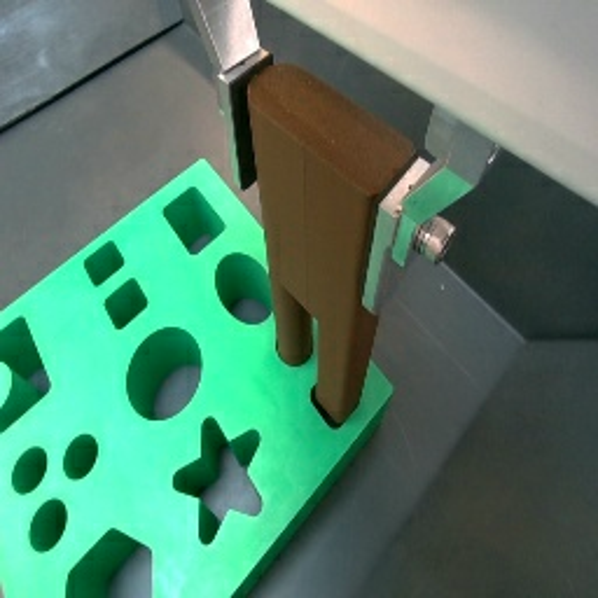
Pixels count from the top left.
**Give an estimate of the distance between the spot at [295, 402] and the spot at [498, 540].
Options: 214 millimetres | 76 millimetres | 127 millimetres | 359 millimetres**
127 millimetres

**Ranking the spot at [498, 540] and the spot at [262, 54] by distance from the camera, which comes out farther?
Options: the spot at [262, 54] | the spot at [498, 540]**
the spot at [498, 540]

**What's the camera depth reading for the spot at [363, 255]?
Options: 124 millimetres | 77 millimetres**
124 millimetres

